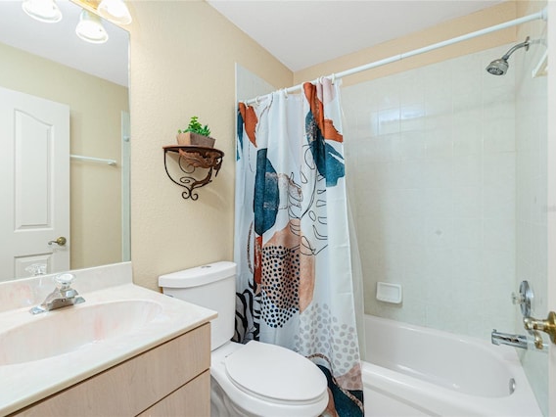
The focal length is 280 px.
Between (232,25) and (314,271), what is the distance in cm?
161

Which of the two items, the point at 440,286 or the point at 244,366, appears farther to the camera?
the point at 440,286

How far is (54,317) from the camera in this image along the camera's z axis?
2.80 feet

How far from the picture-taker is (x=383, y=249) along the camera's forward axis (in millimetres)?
2036

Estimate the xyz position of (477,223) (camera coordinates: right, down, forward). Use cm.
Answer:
(120, 9, 175)

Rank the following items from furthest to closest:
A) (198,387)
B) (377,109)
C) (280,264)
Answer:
(377,109) → (280,264) → (198,387)

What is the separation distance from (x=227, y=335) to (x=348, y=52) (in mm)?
2131

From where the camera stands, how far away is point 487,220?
172 centimetres

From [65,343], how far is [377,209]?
6.20 feet

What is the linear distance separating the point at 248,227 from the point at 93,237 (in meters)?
0.86

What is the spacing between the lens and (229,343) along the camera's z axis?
1454 millimetres

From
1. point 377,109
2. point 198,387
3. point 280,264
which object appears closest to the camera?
point 198,387

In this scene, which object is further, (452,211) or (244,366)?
(452,211)

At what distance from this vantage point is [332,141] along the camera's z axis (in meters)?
1.44

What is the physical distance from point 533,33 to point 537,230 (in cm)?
86

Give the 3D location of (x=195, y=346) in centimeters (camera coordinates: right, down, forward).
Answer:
(-25, 41, 83)

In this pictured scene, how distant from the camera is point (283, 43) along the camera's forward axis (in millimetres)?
2010

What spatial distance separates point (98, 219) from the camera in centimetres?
113

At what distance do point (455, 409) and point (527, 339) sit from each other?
1.58ft

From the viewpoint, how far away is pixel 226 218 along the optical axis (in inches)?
68.3

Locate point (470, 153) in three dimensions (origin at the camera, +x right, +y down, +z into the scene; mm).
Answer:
(1165, -337, 1762)

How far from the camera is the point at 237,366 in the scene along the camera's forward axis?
1216 mm

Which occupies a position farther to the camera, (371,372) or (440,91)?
(440,91)
